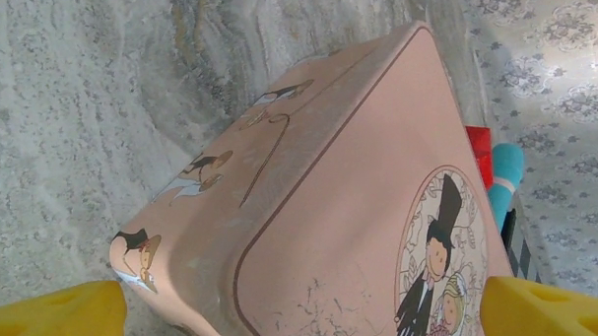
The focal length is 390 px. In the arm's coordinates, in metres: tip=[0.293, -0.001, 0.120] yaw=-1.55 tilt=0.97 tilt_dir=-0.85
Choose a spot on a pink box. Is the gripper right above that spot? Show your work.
Pink box: pixel (370, 244)
Going straight down, the gripper lands at: (241, 286)
Offset right in the image ≈ 0.064 m
Offset up in the image ≈ 0.007 m
Image right, in the arm's axes = (cos(yaw), sin(yaw)) = (cos(-1.55), sin(-1.55)) = (0.021, -1.000)
Image up, in the arm's axes = (-sin(yaw), cos(yaw)) = (1.000, 0.021)
Move = offset right · image right + offset up · image up = 0.064 · (0.021, -1.000) + 0.007 · (1.000, 0.021) = (0.008, -0.064) m
New position = tip + move = (0.293, -0.001) + (0.008, -0.064) = (0.301, -0.065) m
Length of the move = √(0.008² + (-0.064)²) = 0.064 m
Lined up (within 0.02 m)? 0.064 ≥ 0.02, so no
